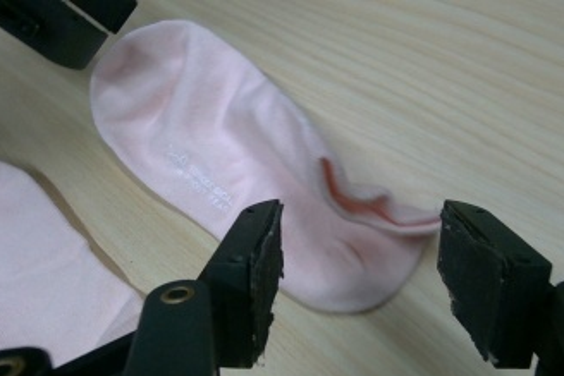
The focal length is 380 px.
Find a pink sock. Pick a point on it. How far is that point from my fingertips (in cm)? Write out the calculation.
Where the fingertips would meet: at (359, 227), depth ≈ 11.2 cm
Pink sock: at (207, 133), depth ≈ 17.8 cm
Forward = object depth − fingertip depth = 17.8 − 11.2 = 6.6 cm
Right of the fingertips ≈ -6.7 cm
Down from the fingertips ≈ -4.1 cm
Total distance = √(forward² + right² + down²) = √(6.6² + (-6.7)² + (-4.1)²) = 10.3 cm
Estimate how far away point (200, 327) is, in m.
0.060
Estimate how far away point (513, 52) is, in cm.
17.9
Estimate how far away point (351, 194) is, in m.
0.159
